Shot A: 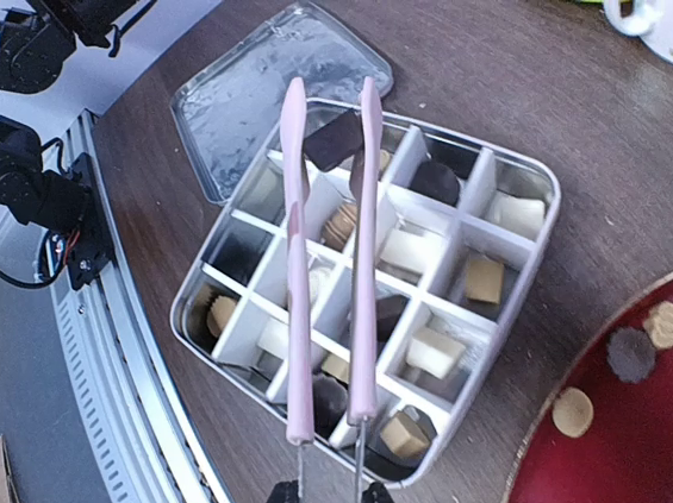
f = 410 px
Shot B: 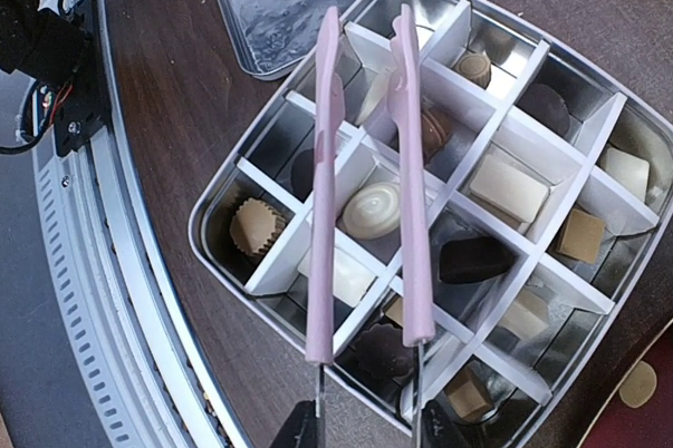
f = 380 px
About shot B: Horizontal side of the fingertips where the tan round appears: right
